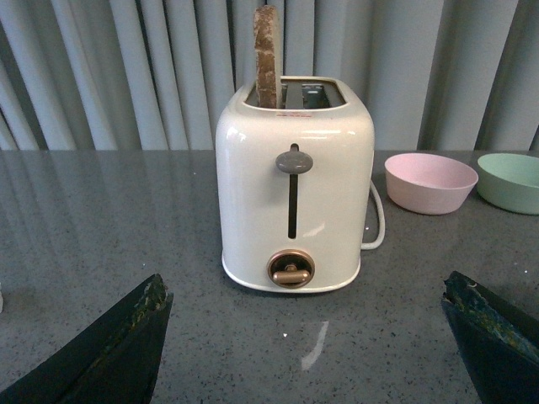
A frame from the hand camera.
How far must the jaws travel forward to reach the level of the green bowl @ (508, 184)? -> approx. 29.7 cm
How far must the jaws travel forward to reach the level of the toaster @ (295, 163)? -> approx. 12.2 cm
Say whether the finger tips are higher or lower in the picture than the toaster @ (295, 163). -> lower
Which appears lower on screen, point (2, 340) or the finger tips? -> point (2, 340)
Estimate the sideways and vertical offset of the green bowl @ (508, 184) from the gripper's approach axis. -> right 29.1 cm / down 11.5 cm
